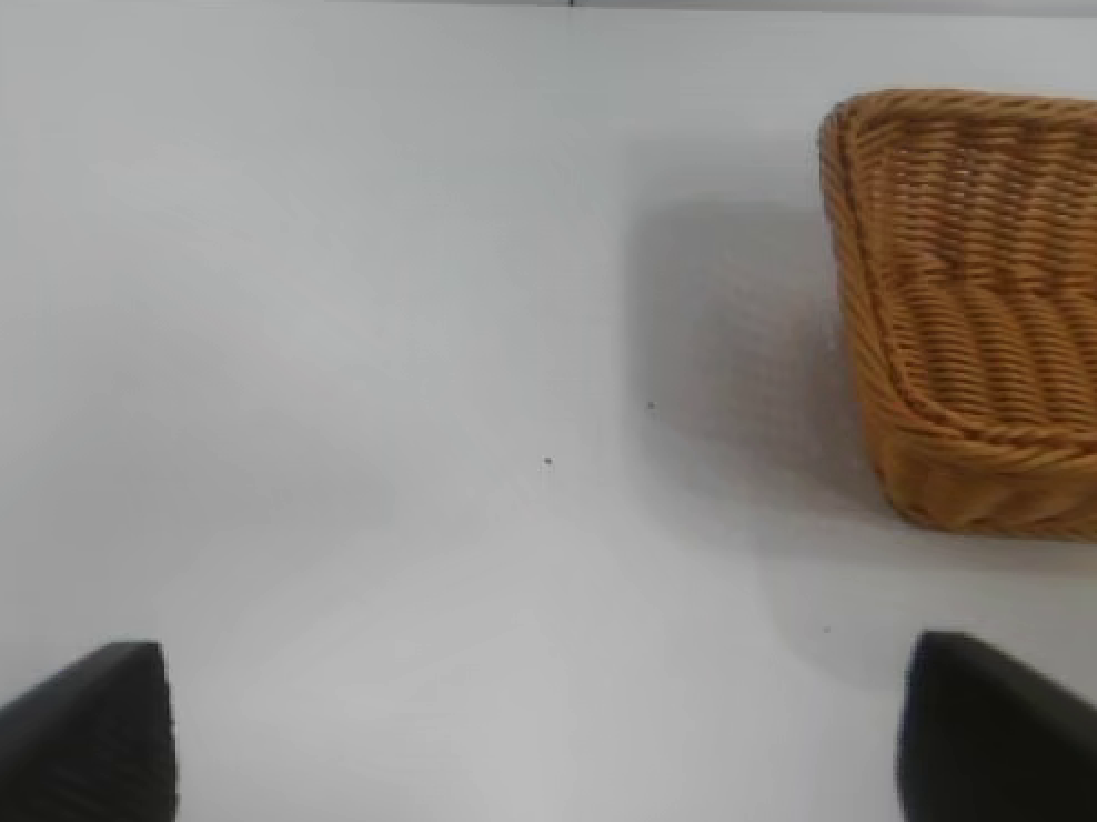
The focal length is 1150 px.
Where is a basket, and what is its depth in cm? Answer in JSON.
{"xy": [982, 452], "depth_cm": 36.6}
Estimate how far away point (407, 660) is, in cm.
40.1
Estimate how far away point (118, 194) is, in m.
0.540
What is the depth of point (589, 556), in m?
0.432
